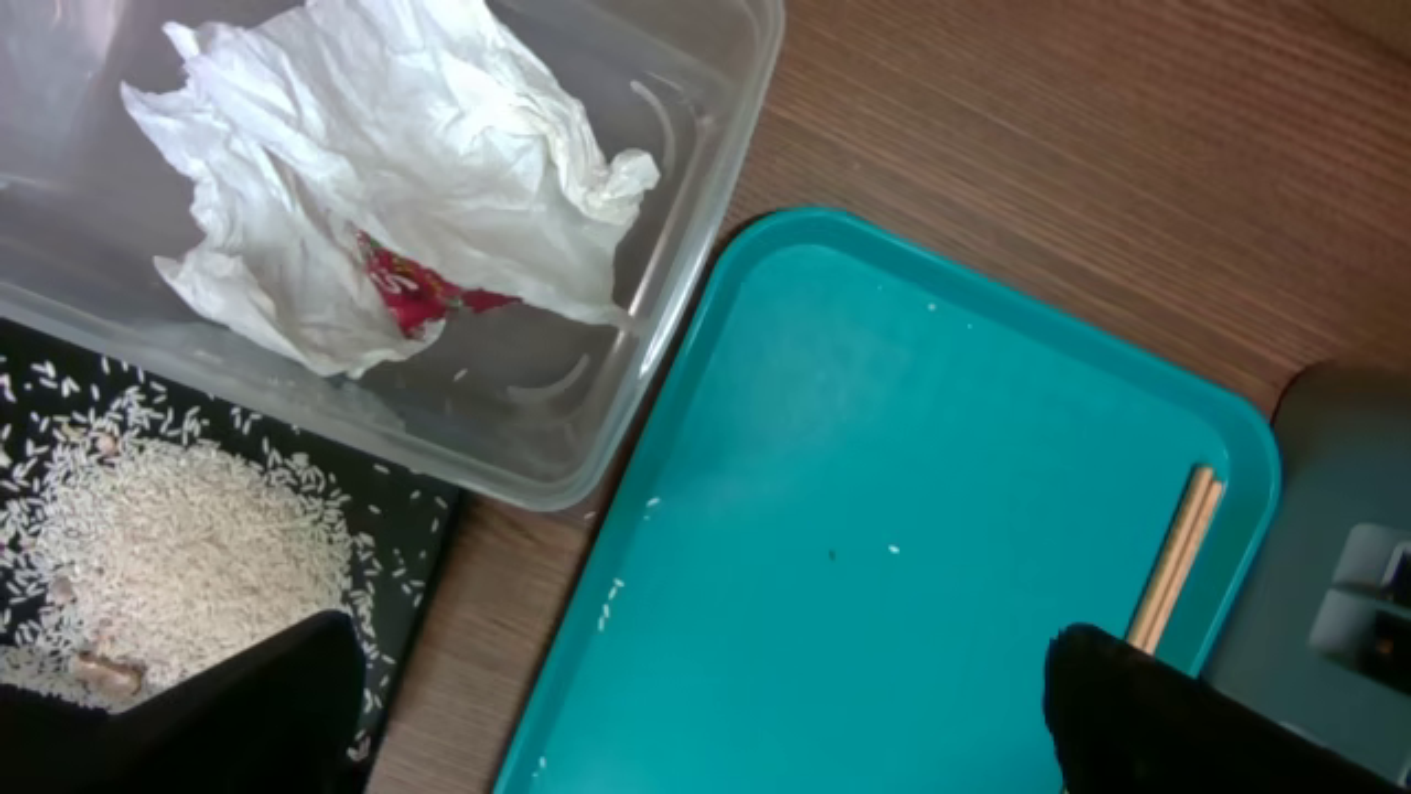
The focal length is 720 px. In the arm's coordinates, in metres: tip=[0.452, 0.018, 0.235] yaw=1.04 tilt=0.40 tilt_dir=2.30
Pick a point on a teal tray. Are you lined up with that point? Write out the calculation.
Teal tray: pixel (918, 453)
Going straight down, the gripper lands at: (643, 435)
Error right in the image ≈ 0.131 m
Error up in the image ≈ -0.010 m
Image right, in the arm's axes = (cos(yaw), sin(yaw)) = (cos(1.04), sin(1.04)) = (0.506, 0.862)
Image up, in the arm's axes = (-sin(yaw), cos(yaw)) = (-0.862, 0.506)
Move = error right × image right + error up × image up = 0.131 × (0.506, 0.862) + (-0.010) × (-0.862, 0.506) = (0.075, 0.108) m
Target = tip + move = (0.452, 0.018) + (0.075, 0.108) = (0.527, 0.126) m
Length of the move = √(0.075² + 0.108²) = 0.131 m
Lined up (within 0.02 m)? 0.131 ≥ 0.02, so no
